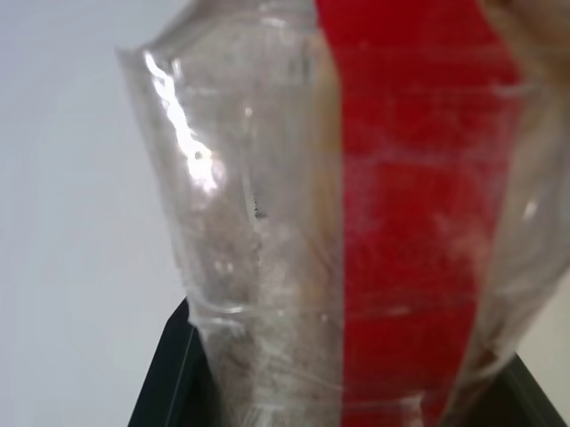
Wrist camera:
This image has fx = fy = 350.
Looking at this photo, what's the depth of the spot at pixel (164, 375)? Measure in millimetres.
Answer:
Somewhere near 61 millimetres.
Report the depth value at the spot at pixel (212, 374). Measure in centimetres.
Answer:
6.8 centimetres or so.
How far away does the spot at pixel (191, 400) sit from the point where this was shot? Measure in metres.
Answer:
The camera is 0.058 metres from the spot at pixel (191, 400).
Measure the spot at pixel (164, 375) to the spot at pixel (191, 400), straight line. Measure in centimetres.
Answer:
Estimated: 0.7 centimetres.
